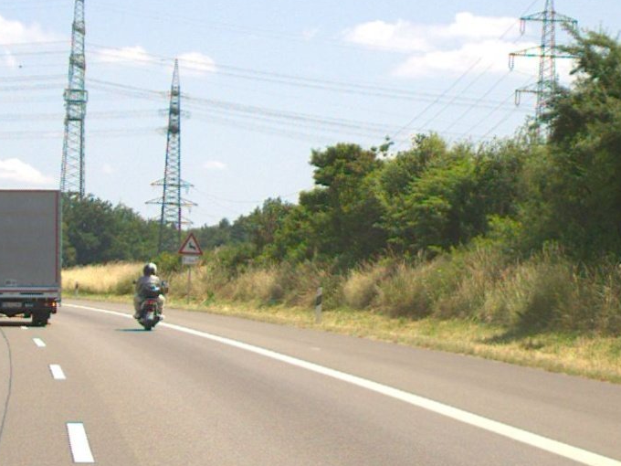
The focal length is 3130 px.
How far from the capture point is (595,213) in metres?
78.3

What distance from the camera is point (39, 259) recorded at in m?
79.0

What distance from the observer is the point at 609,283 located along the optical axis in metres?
67.0

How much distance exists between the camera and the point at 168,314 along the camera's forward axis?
76.5 m

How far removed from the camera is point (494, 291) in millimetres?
79567

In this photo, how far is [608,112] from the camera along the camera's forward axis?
224 feet

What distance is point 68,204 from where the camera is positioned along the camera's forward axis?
79.1m

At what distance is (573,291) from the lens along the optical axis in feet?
221
